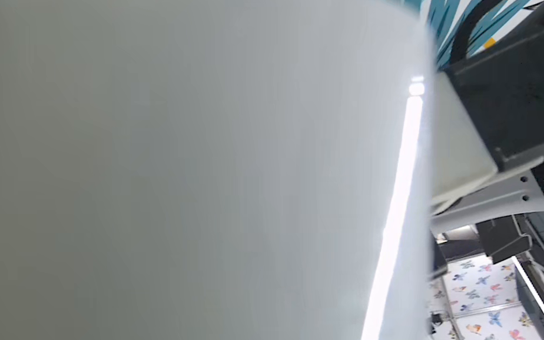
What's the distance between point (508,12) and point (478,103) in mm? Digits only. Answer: 681
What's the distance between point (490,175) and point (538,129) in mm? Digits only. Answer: 16
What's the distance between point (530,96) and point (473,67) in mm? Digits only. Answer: 15
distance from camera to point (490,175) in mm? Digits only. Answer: 122
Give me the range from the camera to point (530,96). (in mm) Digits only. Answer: 125
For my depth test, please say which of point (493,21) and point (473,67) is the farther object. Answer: point (493,21)
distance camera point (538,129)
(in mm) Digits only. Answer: 124
